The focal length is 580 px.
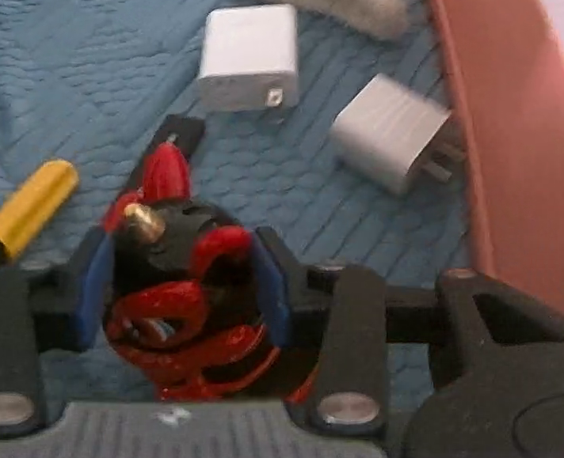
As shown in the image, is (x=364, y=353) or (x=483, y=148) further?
(x=483, y=148)

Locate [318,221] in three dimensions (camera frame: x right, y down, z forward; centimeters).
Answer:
(1.7, -0.3, 27.1)

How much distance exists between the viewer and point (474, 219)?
24.6 centimetres

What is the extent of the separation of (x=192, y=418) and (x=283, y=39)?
0.263m

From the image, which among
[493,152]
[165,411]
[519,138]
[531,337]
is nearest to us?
[165,411]

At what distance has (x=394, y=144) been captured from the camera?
0.257 m

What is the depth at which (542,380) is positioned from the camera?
0.218 ft

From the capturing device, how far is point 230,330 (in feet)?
0.428

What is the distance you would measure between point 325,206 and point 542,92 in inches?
4.92

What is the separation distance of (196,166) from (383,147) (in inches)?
3.76

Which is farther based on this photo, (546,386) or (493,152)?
(493,152)

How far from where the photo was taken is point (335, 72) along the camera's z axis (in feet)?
1.036

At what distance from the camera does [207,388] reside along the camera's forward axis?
140 mm

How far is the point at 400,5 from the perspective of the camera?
0.296 metres

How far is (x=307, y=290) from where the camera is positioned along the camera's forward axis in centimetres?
10.5

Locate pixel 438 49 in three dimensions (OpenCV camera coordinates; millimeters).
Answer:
(92, -98, 314)

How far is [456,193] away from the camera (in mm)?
267

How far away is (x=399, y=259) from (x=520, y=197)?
0.238ft

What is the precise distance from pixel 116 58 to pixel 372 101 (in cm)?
16.8

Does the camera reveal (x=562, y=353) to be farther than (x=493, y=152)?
No

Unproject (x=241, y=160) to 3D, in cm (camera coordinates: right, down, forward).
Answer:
(-2.0, -3.5, 29.2)

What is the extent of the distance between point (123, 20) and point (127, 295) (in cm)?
28.6

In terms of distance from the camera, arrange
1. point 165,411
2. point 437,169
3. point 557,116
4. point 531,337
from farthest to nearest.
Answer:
point 437,169 → point 557,116 → point 531,337 → point 165,411
